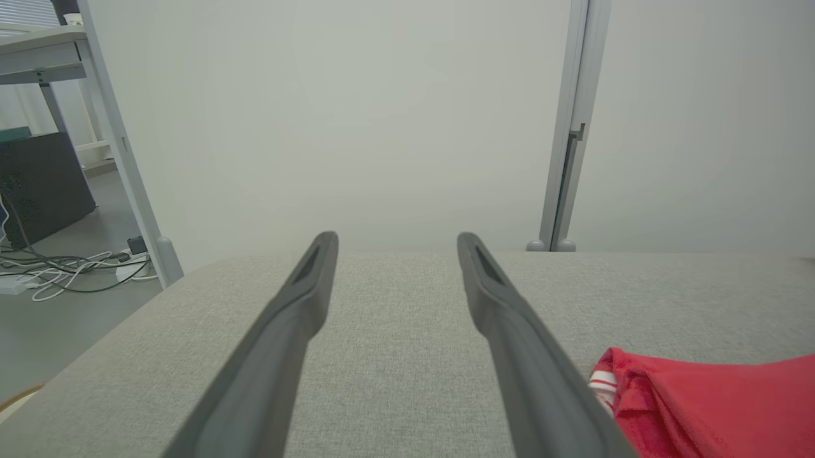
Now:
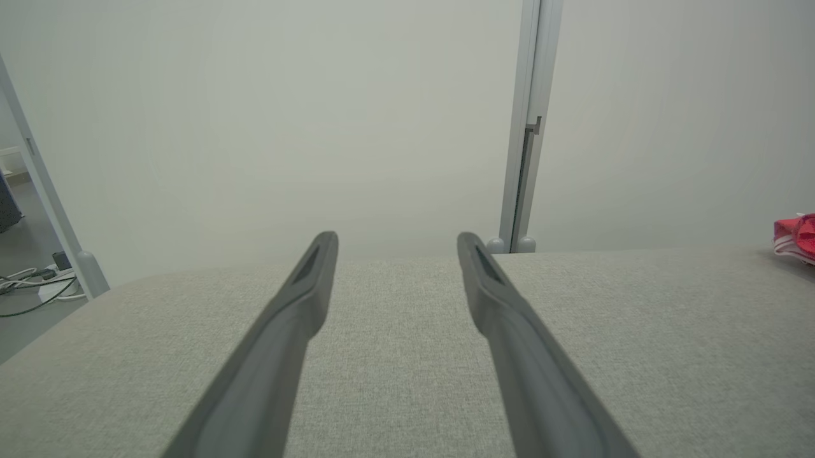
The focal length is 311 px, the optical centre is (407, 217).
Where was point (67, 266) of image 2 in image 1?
[142, 250]
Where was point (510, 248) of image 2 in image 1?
[550, 249]
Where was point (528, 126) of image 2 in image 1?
[572, 132]
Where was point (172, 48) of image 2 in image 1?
[251, 62]
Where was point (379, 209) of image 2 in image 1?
[424, 208]
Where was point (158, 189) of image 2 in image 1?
[230, 184]
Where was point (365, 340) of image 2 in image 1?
[426, 313]
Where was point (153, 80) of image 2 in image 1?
[233, 89]
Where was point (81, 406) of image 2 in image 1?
[202, 350]
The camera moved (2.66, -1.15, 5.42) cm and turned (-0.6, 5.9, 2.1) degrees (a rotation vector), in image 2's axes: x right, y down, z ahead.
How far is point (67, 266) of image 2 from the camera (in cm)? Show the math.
Match in image 1: (142, 250)
Lens distortion: too large to triangulate
Estimated depth ≈ 102.0 cm
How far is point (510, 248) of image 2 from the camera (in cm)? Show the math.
Match in image 1: (550, 249)
Lens distortion: small
Without the rotation = (550, 249) rotated by (0.6, -5.9, -2.1) degrees = (514, 240)
Parallax in y = 240 - 248 = -8 px, too small to triangulate
Estimated depth ≈ 74.6 cm
